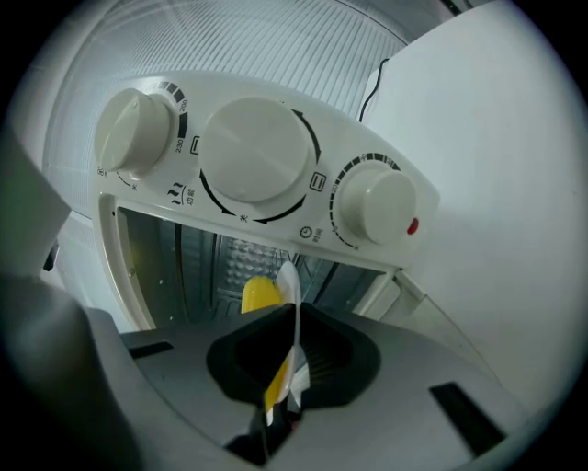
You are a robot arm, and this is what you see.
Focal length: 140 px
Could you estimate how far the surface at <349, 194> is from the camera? About 0.061m
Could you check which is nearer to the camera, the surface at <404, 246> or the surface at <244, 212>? The surface at <244, 212>
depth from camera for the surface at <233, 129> About 0.041m
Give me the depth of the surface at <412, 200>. About 0.057m
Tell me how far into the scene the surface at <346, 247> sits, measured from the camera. About 0.077m
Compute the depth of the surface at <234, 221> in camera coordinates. About 0.062m
